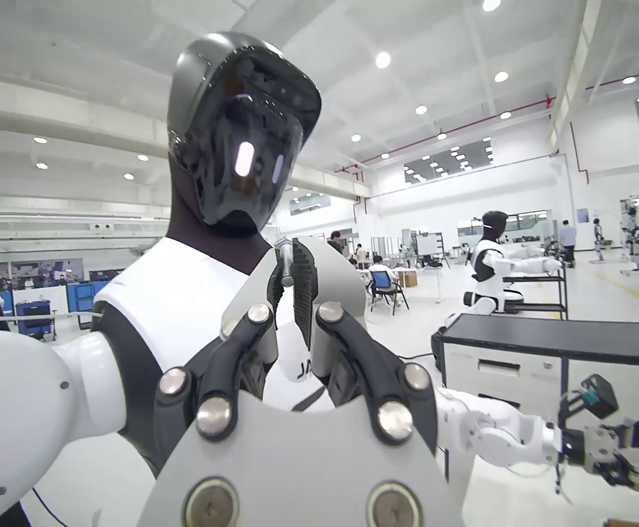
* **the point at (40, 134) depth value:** 2.9 m
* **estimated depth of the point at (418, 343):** 2.6 m
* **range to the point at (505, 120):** 5.0 m
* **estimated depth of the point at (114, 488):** 1.1 m
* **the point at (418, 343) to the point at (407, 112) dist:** 4.5 m
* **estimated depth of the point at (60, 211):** 4.4 m
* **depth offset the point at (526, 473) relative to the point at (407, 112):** -4.2 m
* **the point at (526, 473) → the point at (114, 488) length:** 1.7 m
